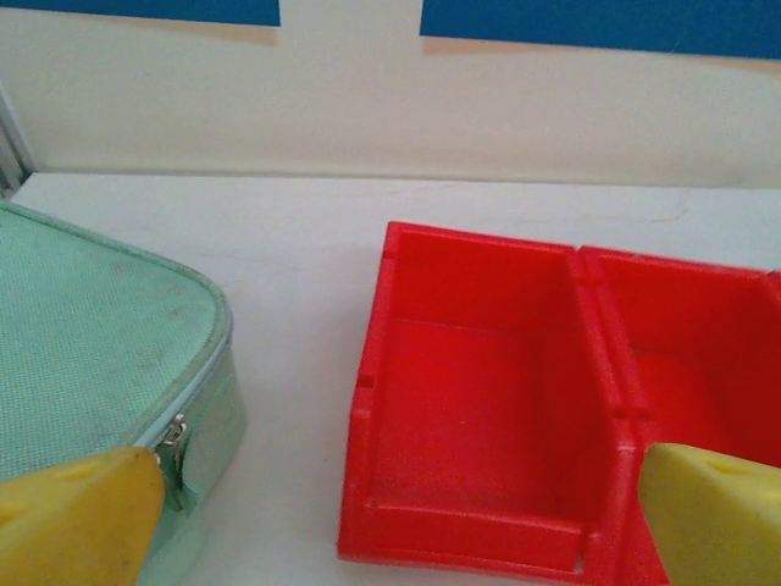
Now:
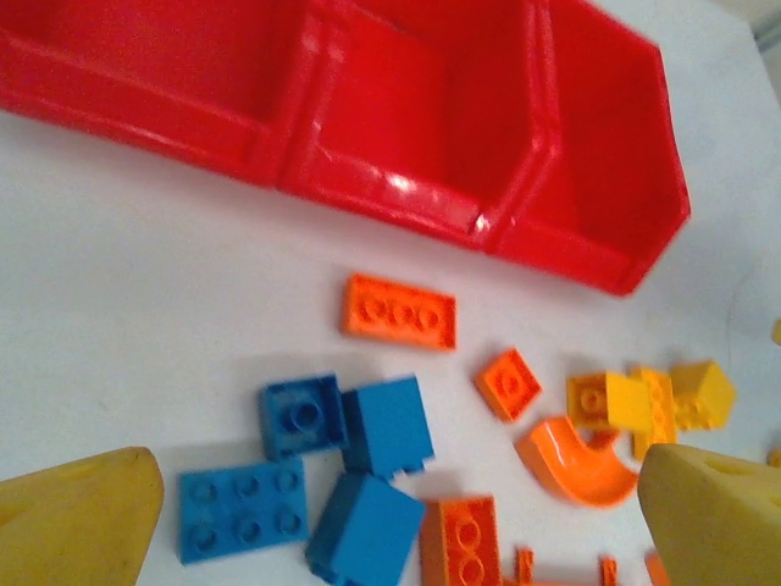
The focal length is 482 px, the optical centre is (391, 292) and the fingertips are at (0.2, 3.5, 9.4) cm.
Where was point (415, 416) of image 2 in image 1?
out of view
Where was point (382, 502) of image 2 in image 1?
out of view
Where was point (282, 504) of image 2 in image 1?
out of view
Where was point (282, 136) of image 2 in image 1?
[613, 538]
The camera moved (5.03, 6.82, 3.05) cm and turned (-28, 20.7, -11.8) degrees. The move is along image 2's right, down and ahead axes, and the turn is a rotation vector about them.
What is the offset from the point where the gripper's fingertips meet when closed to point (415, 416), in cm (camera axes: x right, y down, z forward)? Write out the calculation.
Match in image 1: out of view, so can't triangulate
Depth by eye ≈ 21.9 cm
Right of the camera = (x - centre x) * depth / focal length = (415 - 391) * 21.9 / 482 = 1.1 cm
Down from the camera = (y - centre y) * depth / focal length = (416 - 292) * 21.9 / 482 = 5.6 cm
From the fingertips = (right, down, depth) - fingertips = (1.1, 5.6, 21.9) - (0.2, 3.5, 9.4) = (0.9, 2.1, 12.5) cm
Between the fingers? no
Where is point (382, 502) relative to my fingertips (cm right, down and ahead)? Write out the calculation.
Match in image 1: out of view, so can't triangulate
Depth by eye ≈ 19.9 cm
Right of the camera = (x - centre x) * depth / focal length = (382 - 391) * 19.9 / 482 = -0.4 cm
Down from the camera = (y - centre y) * depth / focal length = (502 - 292) * 19.9 / 482 = 8.7 cm
From the fingertips = (right, down, depth) - fingertips = (-0.4, 8.7, 19.9) - (0.2, 3.5, 9.4) = (-0.6, 5.2, 10.5) cm
Between the fingers? no
